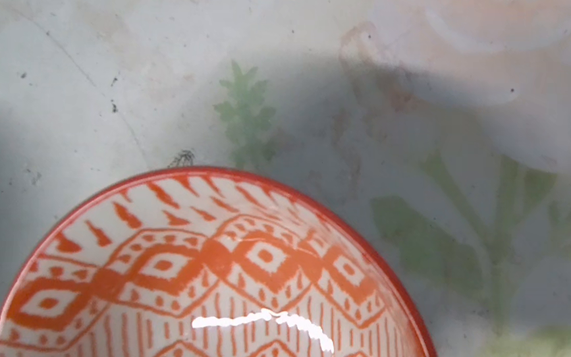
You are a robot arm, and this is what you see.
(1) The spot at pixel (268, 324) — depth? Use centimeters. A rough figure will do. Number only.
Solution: 16
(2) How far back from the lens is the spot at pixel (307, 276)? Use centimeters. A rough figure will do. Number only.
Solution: 14
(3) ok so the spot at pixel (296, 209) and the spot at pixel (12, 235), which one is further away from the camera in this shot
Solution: spot at pixel (12, 235)
